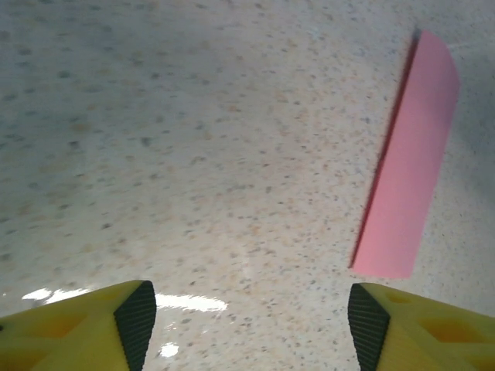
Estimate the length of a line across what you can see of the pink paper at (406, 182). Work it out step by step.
Real size ≈ 20.7 cm
Opposite edges: (380, 275), (445, 45)
Size in the image = sqrt((445 - 380)^2 + (275 - 45)^2) = 239 px
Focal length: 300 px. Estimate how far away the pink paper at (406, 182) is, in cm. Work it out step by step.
Distance from the camera = focal length * real size / size in the image = 300 * 20.7 / 239 = 26.0 cm
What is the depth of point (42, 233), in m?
0.116
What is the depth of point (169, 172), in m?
0.140
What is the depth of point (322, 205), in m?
0.200
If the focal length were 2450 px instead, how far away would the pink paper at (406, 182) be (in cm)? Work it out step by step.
Distance from the camera = focal length * real size / size in the image = 2450 * 20.7 / 239 = 212.2 cm
